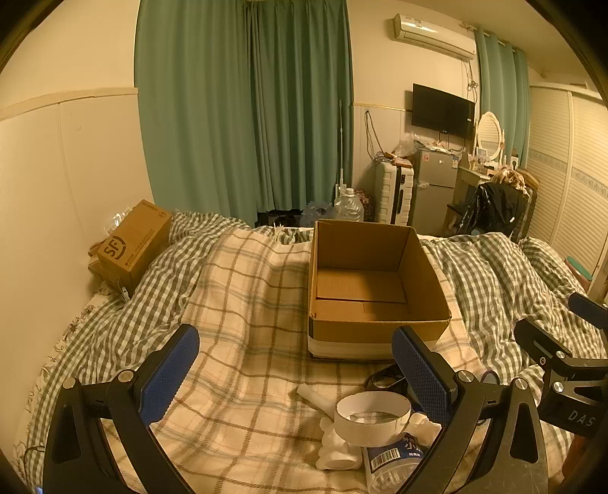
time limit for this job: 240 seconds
Please report the distance between the lens and point (198, 295). Answer in centimetres. -> It's roughly 39.8 centimetres from the lens.
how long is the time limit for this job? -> the time limit is 240 seconds.
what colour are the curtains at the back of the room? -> teal green
Point (398, 197) — depth? Answer in centimetres. -> 139.2 centimetres from the camera.
What's the distance to the beige plaid blanket seen at (243, 304) from the camera position? Answer in centimetres. -> I'd estimate 41.0 centimetres.
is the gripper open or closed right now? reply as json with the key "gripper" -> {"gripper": "open"}
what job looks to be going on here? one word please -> packing
camera to the open cardboard box seen at (380, 288) longer than camera to point (285, 203)? Answer yes or no. -> No.
